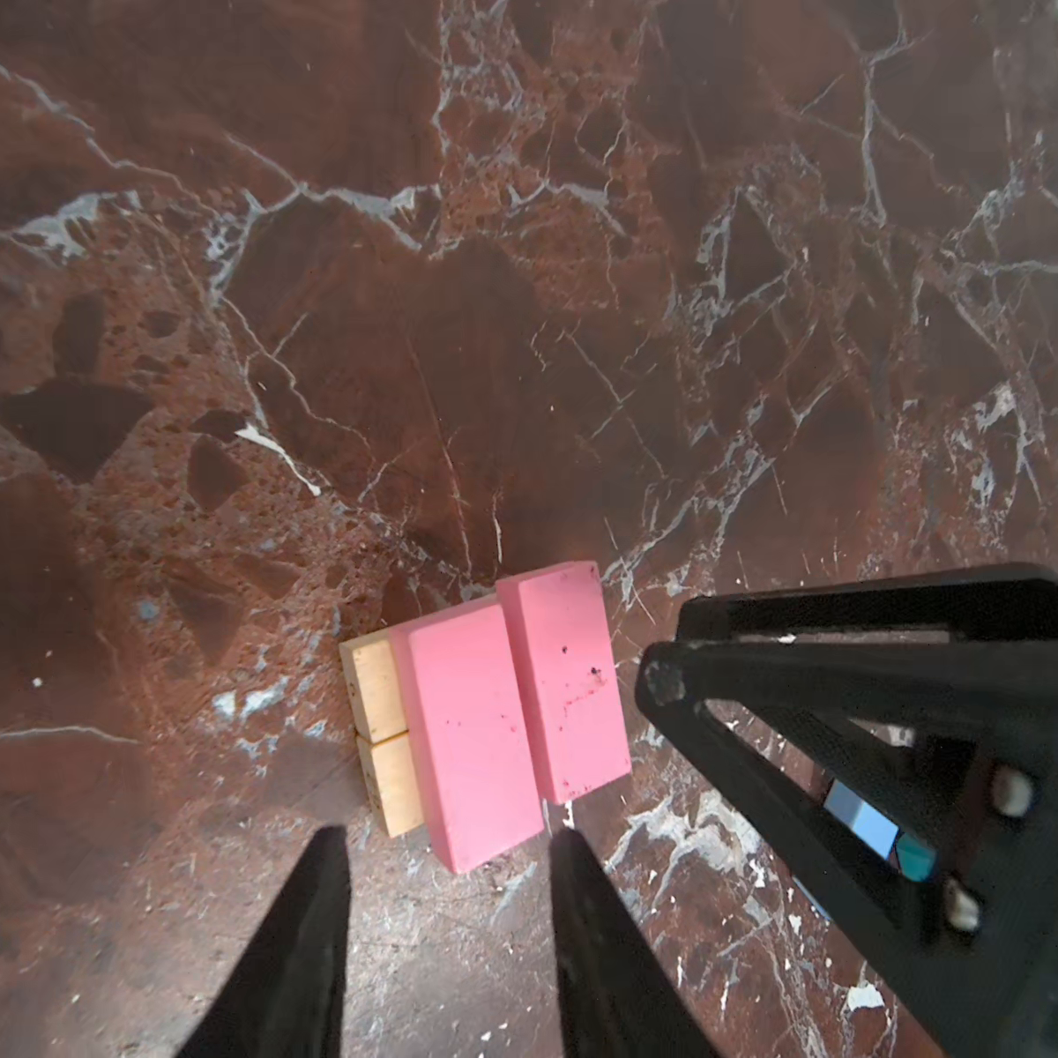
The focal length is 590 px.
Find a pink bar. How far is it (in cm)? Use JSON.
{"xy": [452, 651], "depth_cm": 15.5}
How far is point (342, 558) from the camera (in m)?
0.17
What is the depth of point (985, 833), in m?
0.10
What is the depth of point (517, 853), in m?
0.19
